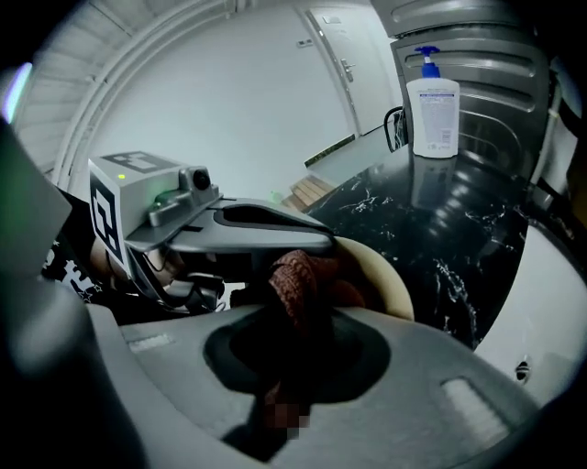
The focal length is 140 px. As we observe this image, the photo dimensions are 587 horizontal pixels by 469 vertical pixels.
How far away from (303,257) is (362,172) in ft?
0.780

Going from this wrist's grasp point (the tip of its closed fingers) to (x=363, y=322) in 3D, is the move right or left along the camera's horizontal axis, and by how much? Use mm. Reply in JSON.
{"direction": "right", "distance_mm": 43}

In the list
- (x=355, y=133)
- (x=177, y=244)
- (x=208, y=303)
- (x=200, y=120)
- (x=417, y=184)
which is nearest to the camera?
(x=177, y=244)

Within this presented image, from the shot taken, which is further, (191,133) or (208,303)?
(191,133)

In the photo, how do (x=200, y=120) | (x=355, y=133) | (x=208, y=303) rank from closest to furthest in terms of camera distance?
(x=208, y=303) < (x=200, y=120) < (x=355, y=133)

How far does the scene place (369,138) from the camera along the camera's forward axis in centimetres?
171.2

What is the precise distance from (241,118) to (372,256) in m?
1.888

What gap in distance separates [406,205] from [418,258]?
8.0 cm

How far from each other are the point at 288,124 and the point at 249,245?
1925mm

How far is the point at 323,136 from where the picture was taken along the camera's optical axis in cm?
168.1

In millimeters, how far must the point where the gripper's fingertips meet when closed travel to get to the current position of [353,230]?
119

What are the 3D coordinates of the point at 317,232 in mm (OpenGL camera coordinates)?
(15, -1, -95)

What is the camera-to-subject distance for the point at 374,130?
5.912 feet

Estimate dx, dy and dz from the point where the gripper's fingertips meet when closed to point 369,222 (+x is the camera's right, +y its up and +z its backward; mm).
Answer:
(103, 64, -64)

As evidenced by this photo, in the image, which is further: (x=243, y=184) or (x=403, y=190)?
(x=243, y=184)

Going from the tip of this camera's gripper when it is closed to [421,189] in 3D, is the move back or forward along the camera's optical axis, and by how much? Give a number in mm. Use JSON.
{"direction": "forward", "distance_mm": 52}

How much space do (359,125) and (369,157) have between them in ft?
2.419

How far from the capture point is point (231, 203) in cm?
11.8

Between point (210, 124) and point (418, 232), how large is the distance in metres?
1.963

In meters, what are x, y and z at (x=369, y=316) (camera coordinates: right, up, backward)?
(0.042, -0.050, -0.067)

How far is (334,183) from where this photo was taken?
56.49 inches

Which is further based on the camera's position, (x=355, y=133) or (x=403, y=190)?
(x=355, y=133)

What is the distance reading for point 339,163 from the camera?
1623 mm

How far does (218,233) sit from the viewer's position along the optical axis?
77 mm

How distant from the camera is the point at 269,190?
188.0cm

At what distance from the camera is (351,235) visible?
0.558 feet

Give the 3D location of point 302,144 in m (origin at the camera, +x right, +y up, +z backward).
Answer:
(0.080, 1.148, -1.667)
